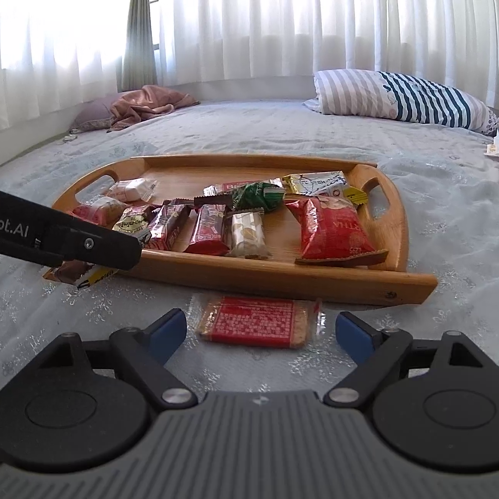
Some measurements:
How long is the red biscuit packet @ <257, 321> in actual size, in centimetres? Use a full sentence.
The physical length of the red biscuit packet @ <257, 321> comes to roughly 6.4 cm.

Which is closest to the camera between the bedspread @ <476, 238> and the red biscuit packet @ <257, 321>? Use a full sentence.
Comparing the bedspread @ <476, 238> and the red biscuit packet @ <257, 321>, the smaller distance from the camera belongs to the red biscuit packet.

